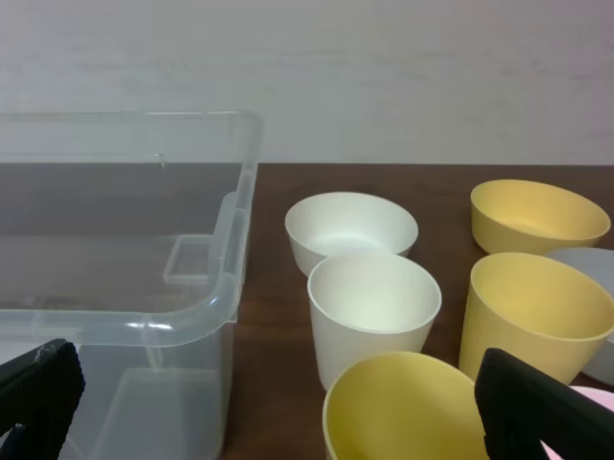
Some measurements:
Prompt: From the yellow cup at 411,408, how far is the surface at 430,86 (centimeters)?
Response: Best guess: 46.6 cm.

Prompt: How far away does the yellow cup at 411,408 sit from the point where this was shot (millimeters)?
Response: Close to 203 mm.

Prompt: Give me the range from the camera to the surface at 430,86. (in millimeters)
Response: Its depth is about 561 mm.

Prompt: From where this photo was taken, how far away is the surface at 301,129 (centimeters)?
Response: Depth: 58.4 cm.

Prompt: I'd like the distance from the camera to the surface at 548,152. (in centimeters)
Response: Somewhere near 61.7 cm.

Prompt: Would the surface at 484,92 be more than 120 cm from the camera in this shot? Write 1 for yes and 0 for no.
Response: 0

